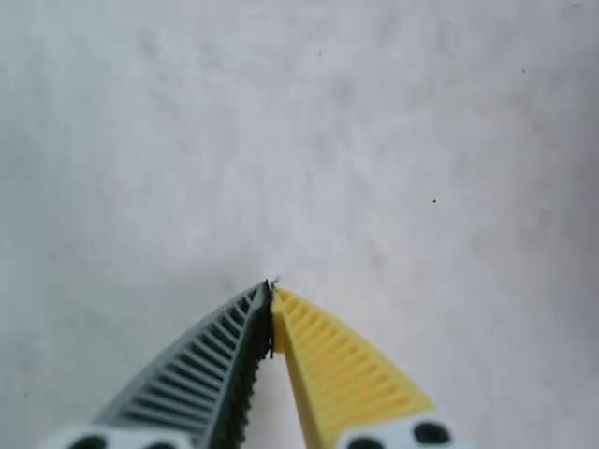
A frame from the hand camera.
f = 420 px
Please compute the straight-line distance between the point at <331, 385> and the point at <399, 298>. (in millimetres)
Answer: Roughly 67 millimeters.
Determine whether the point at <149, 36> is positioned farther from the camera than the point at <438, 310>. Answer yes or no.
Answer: Yes.
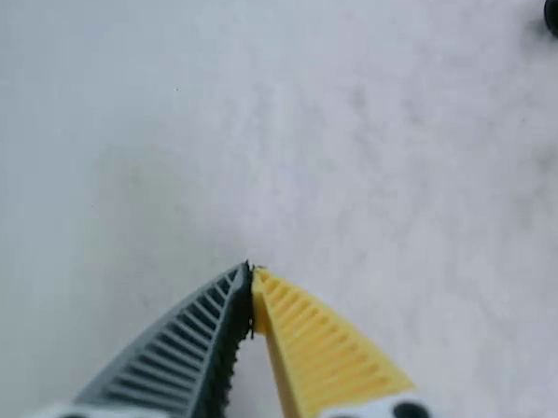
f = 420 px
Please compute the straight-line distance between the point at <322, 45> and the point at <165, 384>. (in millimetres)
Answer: Roughly 189 millimeters.
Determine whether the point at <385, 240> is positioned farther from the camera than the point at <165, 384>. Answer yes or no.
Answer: Yes.
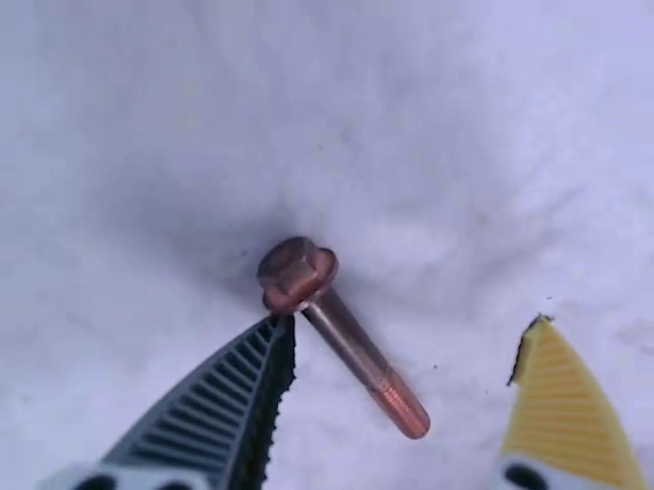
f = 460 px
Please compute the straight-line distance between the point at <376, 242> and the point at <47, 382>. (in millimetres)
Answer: Roughly 106 millimeters.
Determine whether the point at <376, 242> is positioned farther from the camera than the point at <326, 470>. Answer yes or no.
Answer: No.
